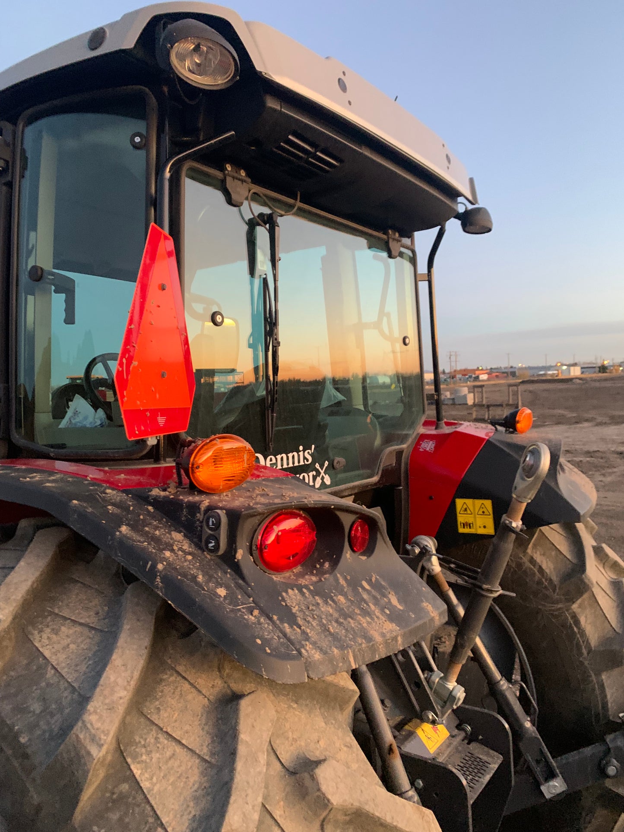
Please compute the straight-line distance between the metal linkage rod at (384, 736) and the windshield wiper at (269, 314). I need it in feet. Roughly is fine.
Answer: 3 feet
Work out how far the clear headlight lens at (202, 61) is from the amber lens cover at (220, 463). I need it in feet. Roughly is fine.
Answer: 3 feet
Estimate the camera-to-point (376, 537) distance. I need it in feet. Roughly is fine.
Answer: 5 feet
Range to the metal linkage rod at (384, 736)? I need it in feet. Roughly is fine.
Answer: 5 feet
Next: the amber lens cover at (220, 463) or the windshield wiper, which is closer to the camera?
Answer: the amber lens cover
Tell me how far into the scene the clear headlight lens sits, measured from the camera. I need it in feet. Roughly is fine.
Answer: 5 feet
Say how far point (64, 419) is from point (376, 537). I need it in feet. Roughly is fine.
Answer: 3 feet
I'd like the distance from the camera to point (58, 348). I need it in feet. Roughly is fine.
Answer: 5 feet
